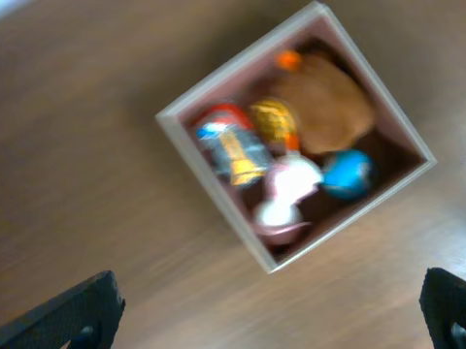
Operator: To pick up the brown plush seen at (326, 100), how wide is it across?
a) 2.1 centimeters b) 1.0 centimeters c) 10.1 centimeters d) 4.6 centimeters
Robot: c)
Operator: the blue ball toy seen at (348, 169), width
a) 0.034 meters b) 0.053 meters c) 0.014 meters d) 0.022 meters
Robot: b)
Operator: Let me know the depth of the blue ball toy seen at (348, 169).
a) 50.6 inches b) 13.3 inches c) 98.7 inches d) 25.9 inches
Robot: b)
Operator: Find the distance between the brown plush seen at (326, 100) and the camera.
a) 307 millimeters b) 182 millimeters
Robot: a)
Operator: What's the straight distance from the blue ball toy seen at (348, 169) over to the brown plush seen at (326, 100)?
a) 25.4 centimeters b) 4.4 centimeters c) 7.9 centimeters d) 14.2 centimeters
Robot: c)
